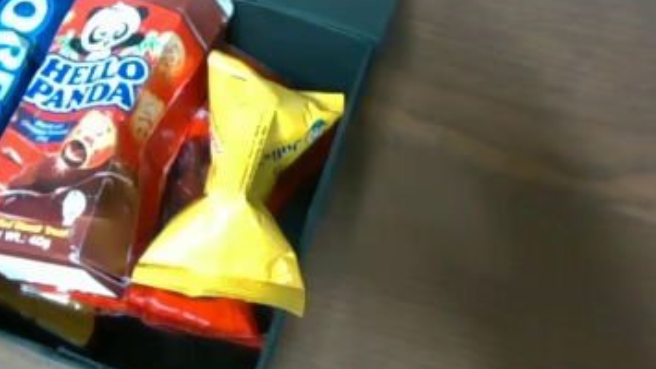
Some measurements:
### Estimate depth: the surface at [357, 35].
11.1 in

### What depth would a depth sensor at the camera report for the surface at [242, 115]?
9.6 in

### Could you estimate how far the surface at [577, 37] is from the camera?
15.8 in

### The surface at [26, 237] is less than 4 in from camera, true? (Y/N)
N

